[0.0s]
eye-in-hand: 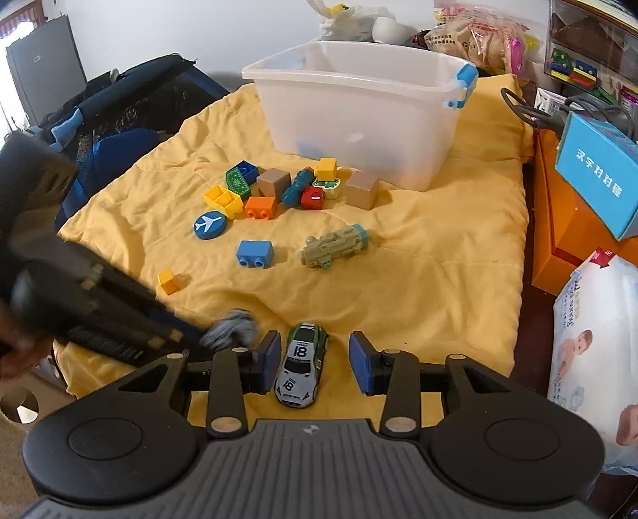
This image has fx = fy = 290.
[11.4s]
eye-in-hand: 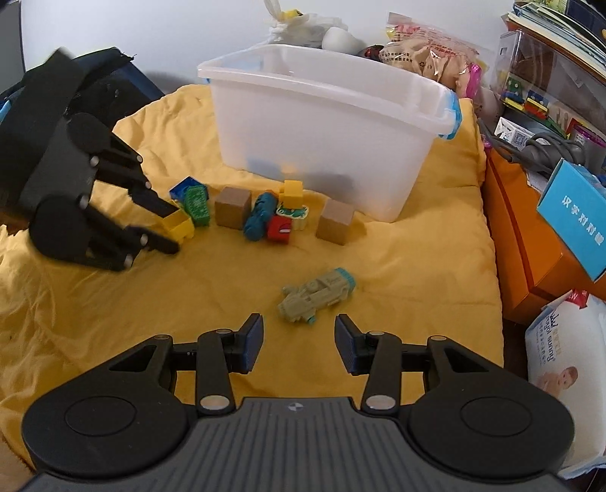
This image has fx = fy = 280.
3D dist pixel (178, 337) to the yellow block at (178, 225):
0.106 meters
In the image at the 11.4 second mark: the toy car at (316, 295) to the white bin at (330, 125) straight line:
0.155 meters
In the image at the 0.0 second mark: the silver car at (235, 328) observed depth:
0.211 meters
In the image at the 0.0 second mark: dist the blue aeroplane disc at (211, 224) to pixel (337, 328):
0.186 meters
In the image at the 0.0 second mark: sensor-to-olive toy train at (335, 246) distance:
0.263 meters
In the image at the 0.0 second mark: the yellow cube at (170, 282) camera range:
0.262 meters
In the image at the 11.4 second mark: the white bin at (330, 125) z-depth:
0.243 meters
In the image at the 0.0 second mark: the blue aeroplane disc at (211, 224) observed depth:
0.316 meters
